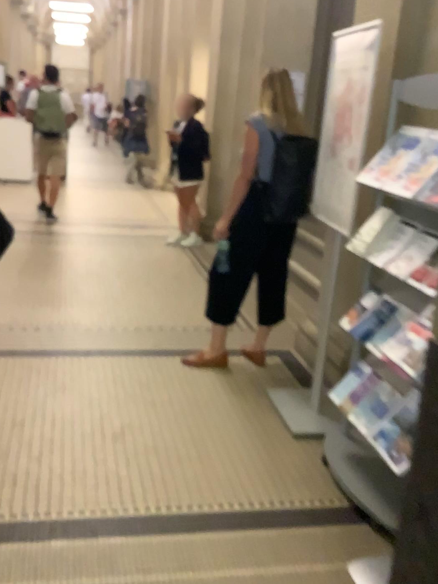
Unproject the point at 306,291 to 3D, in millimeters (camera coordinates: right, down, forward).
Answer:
(602, -5, 4692)

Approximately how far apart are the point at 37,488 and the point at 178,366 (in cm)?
142

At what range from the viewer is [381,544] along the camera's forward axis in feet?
7.87

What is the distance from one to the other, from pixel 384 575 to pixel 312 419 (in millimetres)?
1068

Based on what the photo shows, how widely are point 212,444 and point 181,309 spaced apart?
76.5 inches

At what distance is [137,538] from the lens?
91.2 inches

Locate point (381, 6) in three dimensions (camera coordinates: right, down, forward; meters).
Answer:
(0.81, -1.43, 3.40)

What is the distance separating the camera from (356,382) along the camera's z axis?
2810 millimetres

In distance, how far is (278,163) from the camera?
358 cm

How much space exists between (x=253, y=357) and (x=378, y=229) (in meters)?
1.54

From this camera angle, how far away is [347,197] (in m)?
2.91

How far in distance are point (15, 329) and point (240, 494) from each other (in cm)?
215

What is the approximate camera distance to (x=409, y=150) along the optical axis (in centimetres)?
254

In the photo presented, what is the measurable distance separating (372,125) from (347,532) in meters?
1.65

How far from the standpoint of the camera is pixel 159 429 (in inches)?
122

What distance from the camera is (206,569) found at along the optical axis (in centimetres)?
220

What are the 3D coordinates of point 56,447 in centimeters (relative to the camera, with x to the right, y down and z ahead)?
(-69, 66, 285)

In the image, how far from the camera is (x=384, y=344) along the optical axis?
234 centimetres
